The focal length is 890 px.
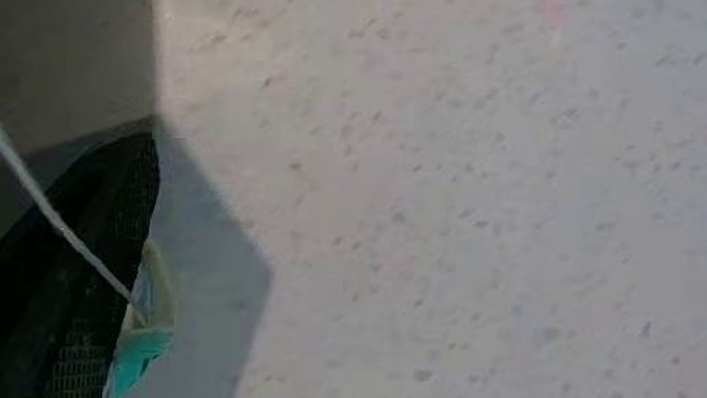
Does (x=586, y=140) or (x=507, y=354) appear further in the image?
(x=586, y=140)

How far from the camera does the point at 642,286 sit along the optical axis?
270mm

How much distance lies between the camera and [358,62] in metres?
0.286

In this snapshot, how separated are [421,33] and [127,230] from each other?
0.664ft

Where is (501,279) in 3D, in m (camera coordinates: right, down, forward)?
(0.045, 0.024, 0.263)

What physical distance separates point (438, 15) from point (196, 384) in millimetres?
144

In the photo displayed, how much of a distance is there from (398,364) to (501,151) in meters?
0.078

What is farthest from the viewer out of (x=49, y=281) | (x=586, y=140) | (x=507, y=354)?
(x=586, y=140)

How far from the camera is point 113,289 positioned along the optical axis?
102mm

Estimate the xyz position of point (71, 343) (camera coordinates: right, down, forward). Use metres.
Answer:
(-0.028, 0.014, 0.090)

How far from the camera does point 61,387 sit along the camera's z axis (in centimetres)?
8.8

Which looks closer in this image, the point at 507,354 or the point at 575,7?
the point at 507,354

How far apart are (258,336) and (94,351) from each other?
0.151 meters

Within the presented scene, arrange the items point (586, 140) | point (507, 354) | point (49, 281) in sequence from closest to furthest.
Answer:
1. point (49, 281)
2. point (507, 354)
3. point (586, 140)

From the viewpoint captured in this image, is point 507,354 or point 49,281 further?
point 507,354

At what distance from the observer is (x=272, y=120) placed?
0.273 m

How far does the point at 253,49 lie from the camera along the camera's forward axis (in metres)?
0.282

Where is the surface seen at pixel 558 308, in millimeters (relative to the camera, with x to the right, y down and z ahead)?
(62, 33, 263)

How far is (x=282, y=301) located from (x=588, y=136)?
11.6 centimetres

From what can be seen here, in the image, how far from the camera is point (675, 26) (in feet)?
1.027

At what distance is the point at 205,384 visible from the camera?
239 millimetres

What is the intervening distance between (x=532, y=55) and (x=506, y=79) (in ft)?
0.047

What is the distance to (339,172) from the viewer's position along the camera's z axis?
0.886 ft
